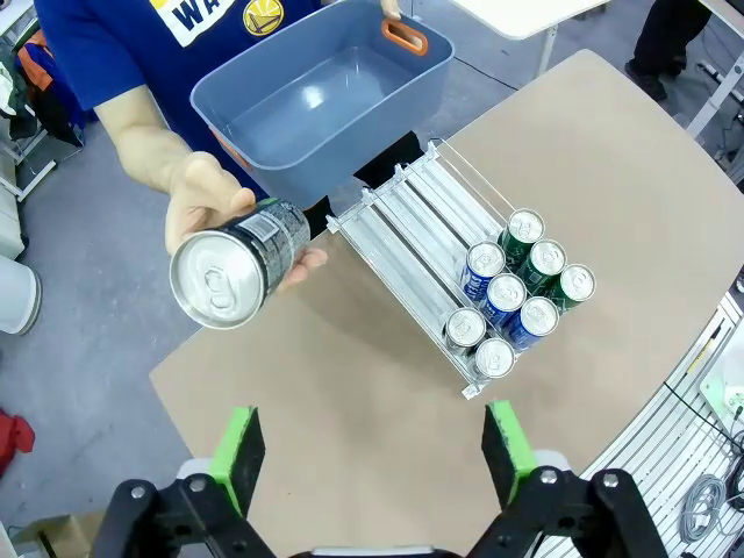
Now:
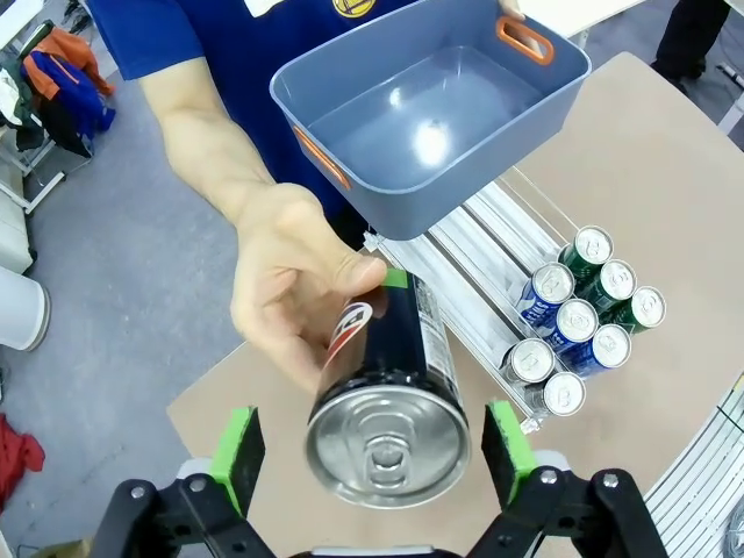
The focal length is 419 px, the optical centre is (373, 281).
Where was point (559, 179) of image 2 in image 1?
[509, 169]
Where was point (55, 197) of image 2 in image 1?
[47, 184]
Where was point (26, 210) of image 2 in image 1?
[18, 198]
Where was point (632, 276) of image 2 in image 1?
[563, 254]
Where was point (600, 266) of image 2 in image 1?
[531, 245]
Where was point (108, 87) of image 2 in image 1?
hidden
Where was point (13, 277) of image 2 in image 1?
[5, 262]
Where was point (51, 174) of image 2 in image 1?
[43, 163]
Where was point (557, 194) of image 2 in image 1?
[505, 182]
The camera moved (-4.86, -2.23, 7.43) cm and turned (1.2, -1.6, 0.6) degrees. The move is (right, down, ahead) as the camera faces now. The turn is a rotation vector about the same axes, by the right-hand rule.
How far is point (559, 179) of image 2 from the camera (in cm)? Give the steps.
Match in image 1: (509, 169)
Lens distortion: too large to triangulate
Estimated depth: about 65.3 cm
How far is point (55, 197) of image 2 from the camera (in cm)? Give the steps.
Match in image 1: (47, 184)
Lens distortion: too large to triangulate
Estimated depth: about 201.9 cm
